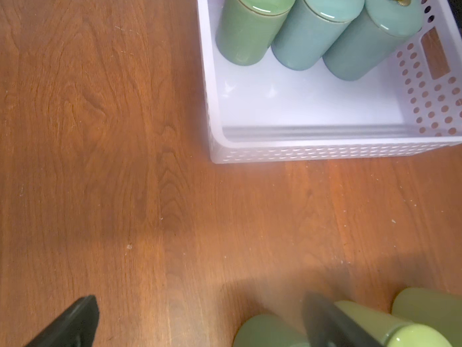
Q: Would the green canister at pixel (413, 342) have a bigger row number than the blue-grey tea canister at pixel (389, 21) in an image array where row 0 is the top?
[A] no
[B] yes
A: B
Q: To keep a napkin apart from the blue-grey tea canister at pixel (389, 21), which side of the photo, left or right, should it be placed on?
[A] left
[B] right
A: A
